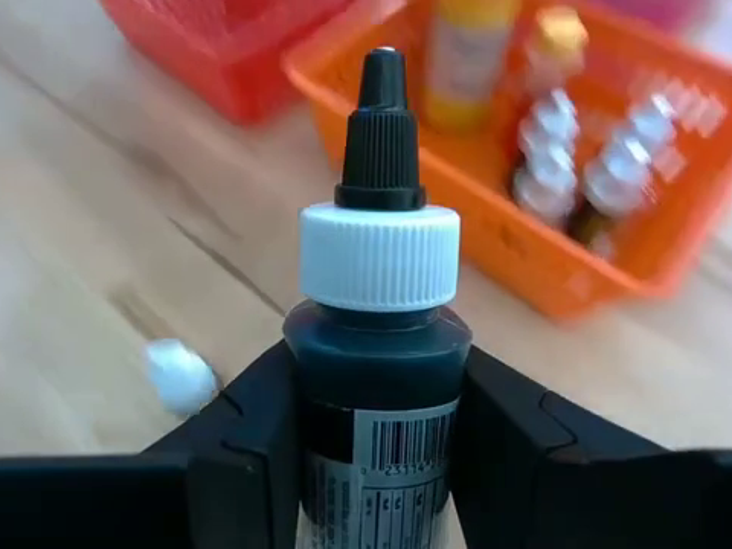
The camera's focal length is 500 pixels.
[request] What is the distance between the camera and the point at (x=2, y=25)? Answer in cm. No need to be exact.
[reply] About 30 cm from the camera.
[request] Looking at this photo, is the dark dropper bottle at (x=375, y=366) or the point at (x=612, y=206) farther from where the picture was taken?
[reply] I think the point at (x=612, y=206).
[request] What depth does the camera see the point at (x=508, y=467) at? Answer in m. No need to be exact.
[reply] Roughly 0.07 m from the viewpoint.
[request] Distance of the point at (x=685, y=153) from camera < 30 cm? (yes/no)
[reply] yes
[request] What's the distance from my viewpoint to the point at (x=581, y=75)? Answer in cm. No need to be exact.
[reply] Looks like 22 cm.
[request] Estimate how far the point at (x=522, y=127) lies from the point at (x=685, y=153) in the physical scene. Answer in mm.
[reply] I get 68 mm.
